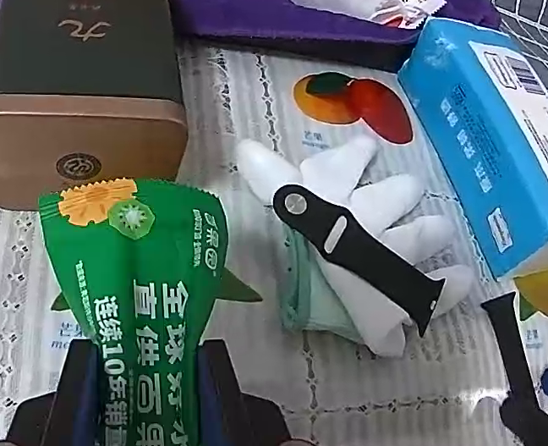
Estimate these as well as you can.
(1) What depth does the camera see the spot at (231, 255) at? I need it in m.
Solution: 0.233
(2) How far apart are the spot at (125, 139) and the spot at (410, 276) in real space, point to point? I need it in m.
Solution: 0.144
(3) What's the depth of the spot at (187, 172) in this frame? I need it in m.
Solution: 0.249
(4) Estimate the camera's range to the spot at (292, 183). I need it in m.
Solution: 0.242
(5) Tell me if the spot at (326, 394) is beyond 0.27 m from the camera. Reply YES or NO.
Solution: NO.
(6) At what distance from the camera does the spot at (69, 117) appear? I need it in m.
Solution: 0.169
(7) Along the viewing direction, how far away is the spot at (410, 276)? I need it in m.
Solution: 0.241
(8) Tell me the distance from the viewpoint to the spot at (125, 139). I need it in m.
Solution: 0.185
